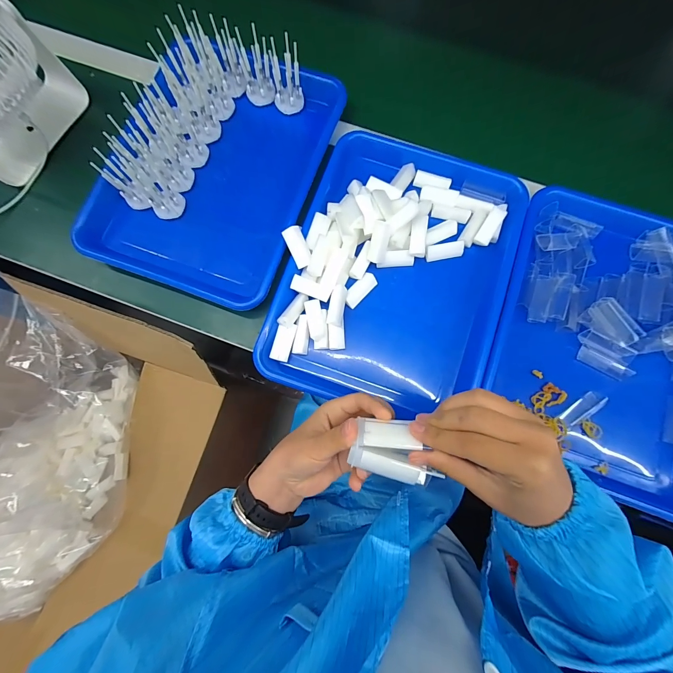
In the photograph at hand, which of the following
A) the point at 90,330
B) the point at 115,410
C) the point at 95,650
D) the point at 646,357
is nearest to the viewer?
the point at 95,650

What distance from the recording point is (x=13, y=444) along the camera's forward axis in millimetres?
475

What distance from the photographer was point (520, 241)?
369 mm

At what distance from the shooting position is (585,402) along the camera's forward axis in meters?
0.355

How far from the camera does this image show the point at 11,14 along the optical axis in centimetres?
33.6

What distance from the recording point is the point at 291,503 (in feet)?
0.966

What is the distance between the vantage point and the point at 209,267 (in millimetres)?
398

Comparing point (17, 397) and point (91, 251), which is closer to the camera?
point (91, 251)

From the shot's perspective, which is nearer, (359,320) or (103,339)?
(359,320)

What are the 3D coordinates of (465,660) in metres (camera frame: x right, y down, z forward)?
(0.091, 0.229, 0.219)

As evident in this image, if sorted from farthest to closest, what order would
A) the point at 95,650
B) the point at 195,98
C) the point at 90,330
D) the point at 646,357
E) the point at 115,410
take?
the point at 115,410 > the point at 90,330 > the point at 195,98 > the point at 646,357 > the point at 95,650

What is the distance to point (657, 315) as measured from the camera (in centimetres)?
35.2

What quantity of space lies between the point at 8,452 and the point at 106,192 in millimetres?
425

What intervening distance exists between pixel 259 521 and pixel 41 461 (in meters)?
0.474

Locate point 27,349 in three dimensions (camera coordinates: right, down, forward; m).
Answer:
(-0.480, 0.020, 0.482)

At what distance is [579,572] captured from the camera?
20.6cm

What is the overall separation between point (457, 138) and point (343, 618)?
1118 millimetres

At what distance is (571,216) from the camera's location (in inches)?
14.94

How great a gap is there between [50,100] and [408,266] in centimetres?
51.6

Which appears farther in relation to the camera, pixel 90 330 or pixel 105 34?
pixel 105 34

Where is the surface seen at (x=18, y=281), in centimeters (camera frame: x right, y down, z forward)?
(-46.9, -8.2, 45.8)

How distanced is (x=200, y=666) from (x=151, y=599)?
0.065 meters

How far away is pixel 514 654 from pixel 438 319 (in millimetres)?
303
